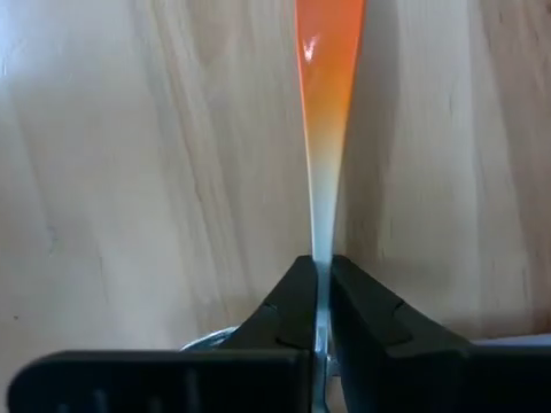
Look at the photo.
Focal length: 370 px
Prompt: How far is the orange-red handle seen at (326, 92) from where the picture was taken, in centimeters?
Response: 9.4cm

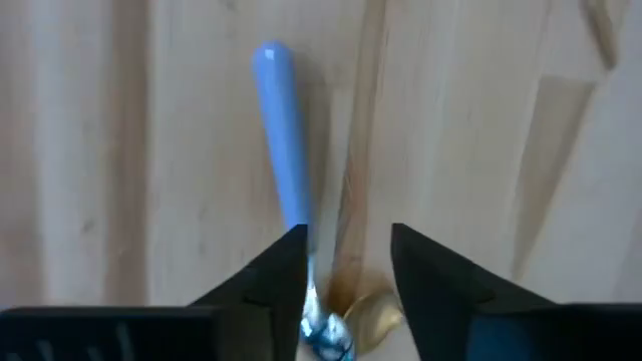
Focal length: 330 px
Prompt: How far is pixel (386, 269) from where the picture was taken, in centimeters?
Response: 16.5cm

